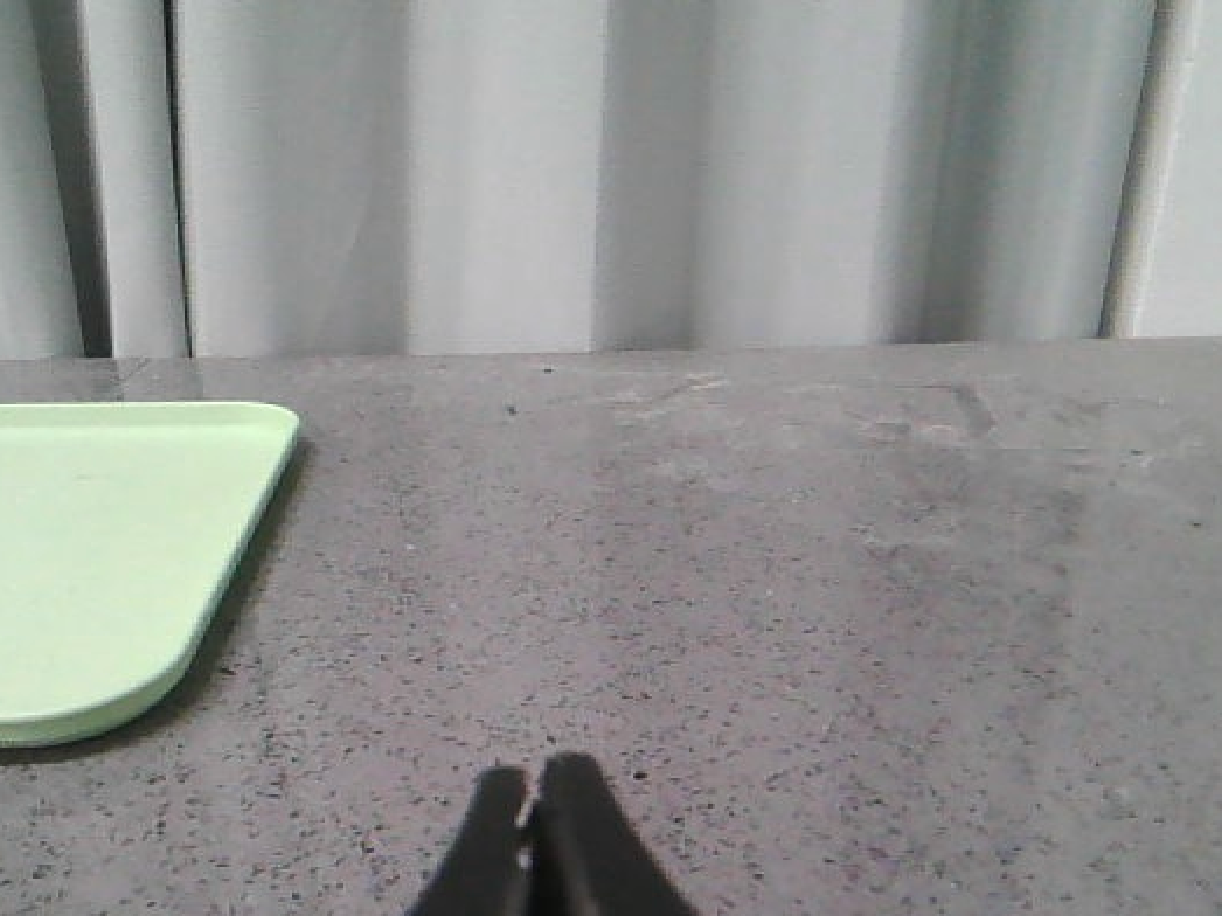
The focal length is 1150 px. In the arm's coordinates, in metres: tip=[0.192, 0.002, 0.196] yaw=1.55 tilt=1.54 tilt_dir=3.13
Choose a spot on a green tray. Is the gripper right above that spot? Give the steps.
Green tray: pixel (12, 571)
Spot straight below the gripper: below the picture
Gap right in the picture ≈ -0.186 m
Gap up in the picture ≈ 0.256 m
Picture right, in the arm's axes = (cos(yaw), sin(yaw)) = (cos(1.55), sin(1.55)) = (0.021, 1.000)
Picture up, in the arm's axes = (-sin(yaw), cos(yaw)) = (-1.000, 0.021)
Move = gap right · picture right + gap up · picture up = -0.186 · (0.021, 1.000) + 0.256 · (-1.000, 0.021) = (-0.260, -0.181) m
Target = tip + move = (0.192, 0.002) + (-0.260, -0.181) = (-0.068, -0.179) m
Length of the move = √((-0.260)² + (-0.181)²) = 0.317 m
Lined up (within 0.02 m)? 0.317 ≥ 0.02, so no
